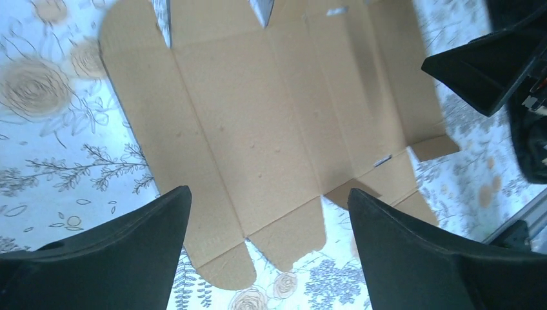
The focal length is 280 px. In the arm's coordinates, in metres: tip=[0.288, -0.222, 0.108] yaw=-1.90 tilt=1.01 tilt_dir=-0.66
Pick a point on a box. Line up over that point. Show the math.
Box: at (278, 112)
Spot straight below the gripper: (217, 185)
Error right in the picture ≈ 0.057 m
Error up in the picture ≈ 0.068 m
Picture right, in the arm's axes = (cos(yaw), sin(yaw)) = (cos(-1.90), sin(-1.90)) = (-0.323, -0.946)
Picture up, in the arm's axes = (-sin(yaw), cos(yaw)) = (0.946, -0.323)
Move = error right · picture right + error up · picture up = 0.057 · (-0.323, -0.946) + 0.068 · (0.946, -0.323) = (0.046, -0.076) m
Target = tip + move = (0.288, -0.222) + (0.046, -0.076) = (0.334, -0.298) m
Distance to move = √(0.046² + (-0.076)²) = 0.089 m
Lined up already (within 0.02 m)? 0.089 ≥ 0.02, so no
